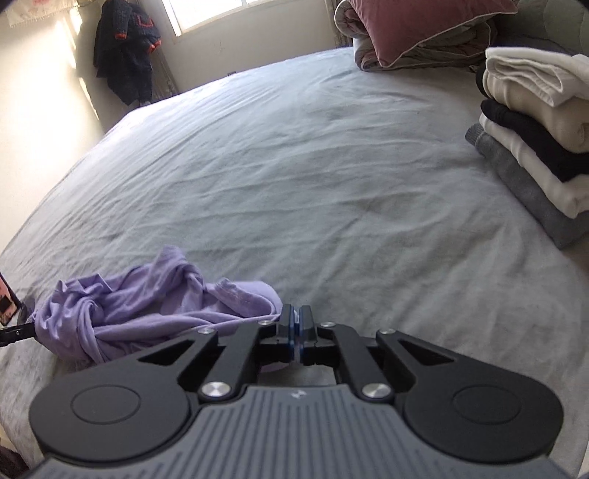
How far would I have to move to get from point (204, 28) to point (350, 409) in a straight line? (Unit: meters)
Roughly 2.825 meters.
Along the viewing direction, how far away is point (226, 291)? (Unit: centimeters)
Approximately 19.3 centimeters.
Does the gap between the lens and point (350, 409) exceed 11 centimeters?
No
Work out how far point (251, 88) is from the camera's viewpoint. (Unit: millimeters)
Roughly 869 millimeters.
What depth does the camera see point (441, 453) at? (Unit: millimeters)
Its depth is about 35 millimeters.
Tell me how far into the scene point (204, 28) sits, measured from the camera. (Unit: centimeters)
Somewhere near 183.2 centimeters.
